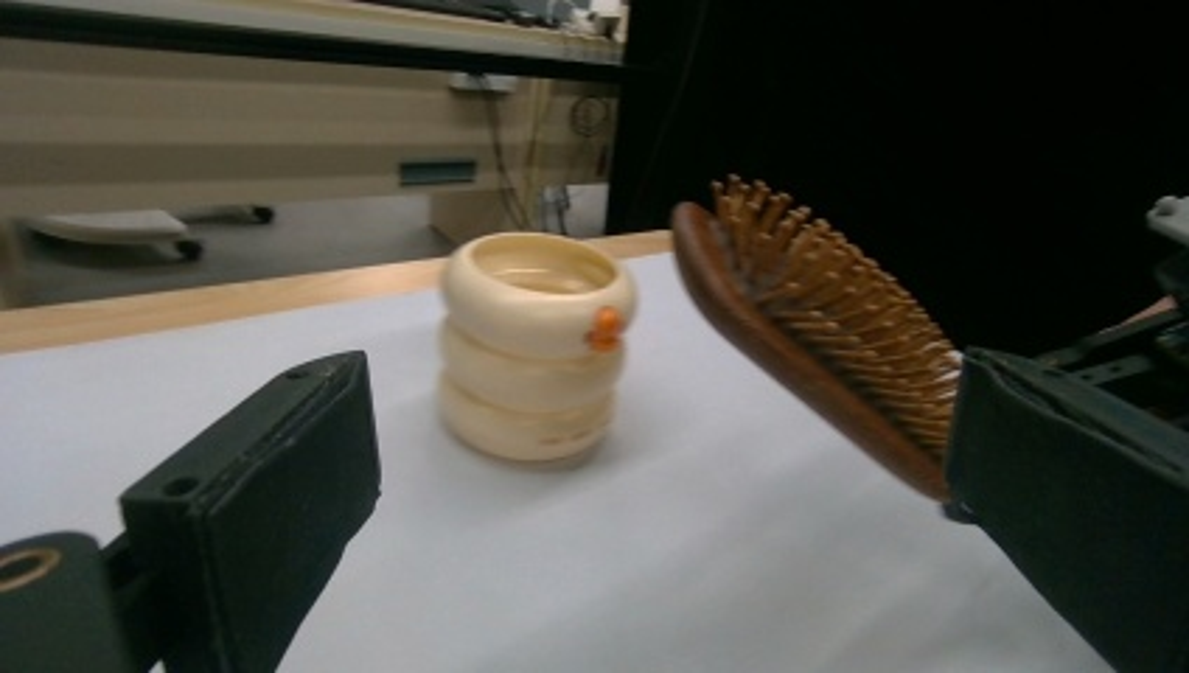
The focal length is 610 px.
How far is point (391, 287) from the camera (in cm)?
51.0
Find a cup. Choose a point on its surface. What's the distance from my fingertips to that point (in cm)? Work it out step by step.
Where the fingertips would meet: pixel (647, 376), depth ≈ 11.4 cm
Cup: pixel (506, 419), depth ≈ 30.9 cm
Forward = object depth - fingertip depth = 30.9 - 11.4 = 19.5 cm
Right of the fingertips ≈ -5.5 cm
Down from the fingertips ≈ 3.4 cm
Straight-line distance = √(forward² + right² + down²) = √(19.5² + (-5.5)² + 3.4²) = 20.5 cm
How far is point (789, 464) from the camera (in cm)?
36.3
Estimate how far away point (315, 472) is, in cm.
7.5
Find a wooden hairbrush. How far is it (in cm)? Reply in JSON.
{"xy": [803, 301], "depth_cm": 19.1}
